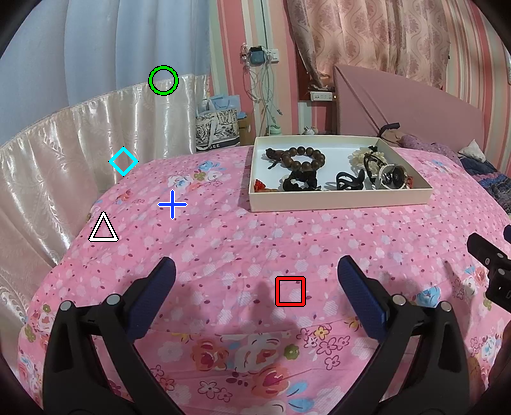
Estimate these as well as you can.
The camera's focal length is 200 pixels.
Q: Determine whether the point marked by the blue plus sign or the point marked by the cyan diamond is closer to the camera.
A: The point marked by the blue plus sign.
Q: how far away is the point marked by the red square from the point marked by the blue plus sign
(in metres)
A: 0.235 m.
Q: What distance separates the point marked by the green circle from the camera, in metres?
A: 0.539 m.
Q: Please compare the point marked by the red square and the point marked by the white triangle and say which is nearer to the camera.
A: The point marked by the red square.
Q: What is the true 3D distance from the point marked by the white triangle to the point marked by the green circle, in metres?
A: 0.544 m.
